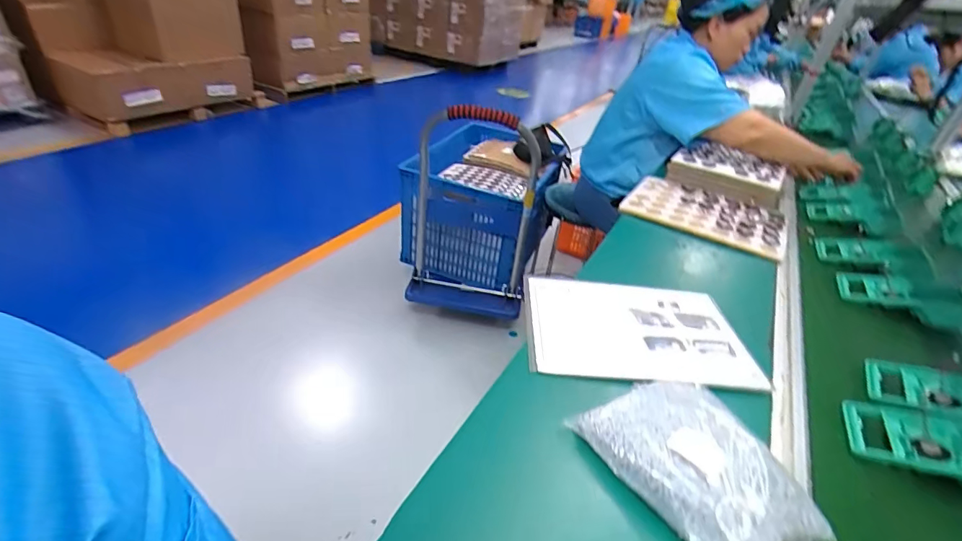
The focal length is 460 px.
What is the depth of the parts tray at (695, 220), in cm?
101.2
